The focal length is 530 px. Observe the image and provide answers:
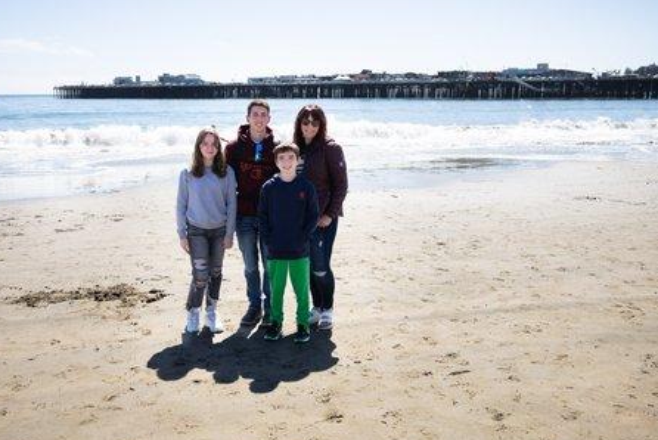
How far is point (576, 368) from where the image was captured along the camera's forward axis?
4.26 metres

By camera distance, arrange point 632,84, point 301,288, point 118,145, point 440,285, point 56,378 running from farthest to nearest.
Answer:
1. point 632,84
2. point 118,145
3. point 440,285
4. point 301,288
5. point 56,378

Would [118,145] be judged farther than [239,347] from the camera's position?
Yes

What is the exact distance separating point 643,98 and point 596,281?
81.1 metres

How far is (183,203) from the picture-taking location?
4723 mm

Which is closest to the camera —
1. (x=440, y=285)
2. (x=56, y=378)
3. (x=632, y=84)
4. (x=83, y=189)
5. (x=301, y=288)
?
(x=56, y=378)

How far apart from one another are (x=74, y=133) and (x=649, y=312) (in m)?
24.7

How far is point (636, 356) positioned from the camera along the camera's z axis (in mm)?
4471

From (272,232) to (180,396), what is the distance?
1.57m

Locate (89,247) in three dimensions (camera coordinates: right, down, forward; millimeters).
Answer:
(-3441, 393, 7357)

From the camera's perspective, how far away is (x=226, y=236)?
15.9 ft

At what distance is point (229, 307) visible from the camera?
5.47m

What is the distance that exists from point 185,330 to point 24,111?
72.3 m

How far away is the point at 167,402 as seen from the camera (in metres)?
3.64

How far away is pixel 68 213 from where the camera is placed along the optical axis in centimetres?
947

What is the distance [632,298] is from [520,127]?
2998 cm

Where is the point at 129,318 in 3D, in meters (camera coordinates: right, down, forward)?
(-1.96, 0.96, 5.06)

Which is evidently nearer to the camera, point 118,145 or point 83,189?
point 83,189

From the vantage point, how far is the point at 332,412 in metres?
3.59

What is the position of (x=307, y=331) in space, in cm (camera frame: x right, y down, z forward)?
(-20, 99, 475)

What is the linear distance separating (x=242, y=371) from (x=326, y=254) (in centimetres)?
137

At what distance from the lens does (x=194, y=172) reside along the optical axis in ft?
15.4
